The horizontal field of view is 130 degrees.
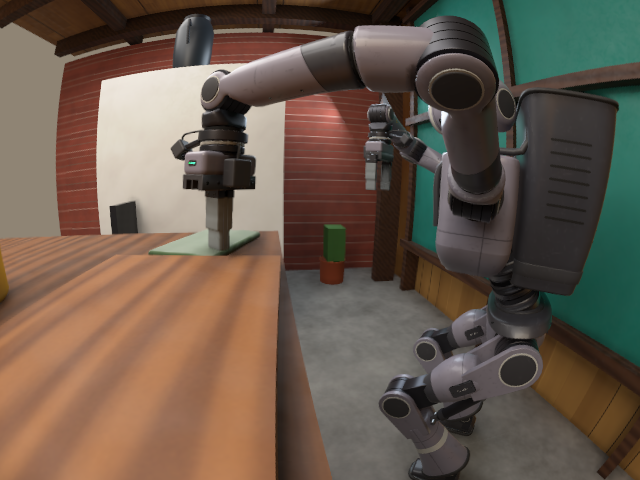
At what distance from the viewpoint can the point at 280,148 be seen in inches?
57.71

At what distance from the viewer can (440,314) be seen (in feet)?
6.466

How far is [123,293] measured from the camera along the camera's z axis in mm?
215

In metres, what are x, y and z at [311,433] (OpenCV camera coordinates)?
(-0.004, 0.093, 0.114)

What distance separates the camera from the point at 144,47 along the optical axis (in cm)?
208.5

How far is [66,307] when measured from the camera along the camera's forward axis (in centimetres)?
17.1

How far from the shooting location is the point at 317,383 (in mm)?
1272

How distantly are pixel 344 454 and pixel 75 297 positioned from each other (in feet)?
3.448

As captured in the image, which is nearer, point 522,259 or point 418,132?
point 522,259

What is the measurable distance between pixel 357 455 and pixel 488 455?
532mm

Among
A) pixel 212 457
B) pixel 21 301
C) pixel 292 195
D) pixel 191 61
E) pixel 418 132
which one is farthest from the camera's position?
pixel 292 195

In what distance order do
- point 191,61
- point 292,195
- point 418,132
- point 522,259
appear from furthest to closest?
point 292,195 > point 418,132 > point 191,61 > point 522,259

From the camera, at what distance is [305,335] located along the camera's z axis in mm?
1715

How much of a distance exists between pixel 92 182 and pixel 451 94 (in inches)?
131.65

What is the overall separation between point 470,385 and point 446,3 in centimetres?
231.3

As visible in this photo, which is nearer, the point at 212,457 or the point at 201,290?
the point at 212,457

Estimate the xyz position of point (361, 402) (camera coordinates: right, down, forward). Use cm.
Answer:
(19.0, 74.3, 113.8)

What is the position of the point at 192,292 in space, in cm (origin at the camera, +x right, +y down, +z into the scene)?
(-11.4, 4.7, 23.3)

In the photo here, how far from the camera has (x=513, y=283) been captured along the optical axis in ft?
1.791

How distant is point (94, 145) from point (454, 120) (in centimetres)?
333.4

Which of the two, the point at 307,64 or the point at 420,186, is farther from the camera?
the point at 420,186

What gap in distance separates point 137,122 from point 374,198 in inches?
90.69

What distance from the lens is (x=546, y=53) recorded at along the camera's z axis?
0.801m
